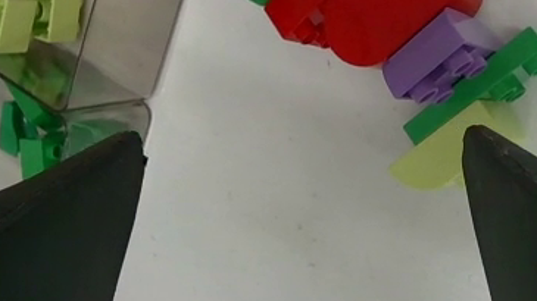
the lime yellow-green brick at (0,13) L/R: left
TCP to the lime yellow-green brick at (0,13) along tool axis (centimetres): 14.4
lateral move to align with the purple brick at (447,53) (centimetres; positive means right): +4.8
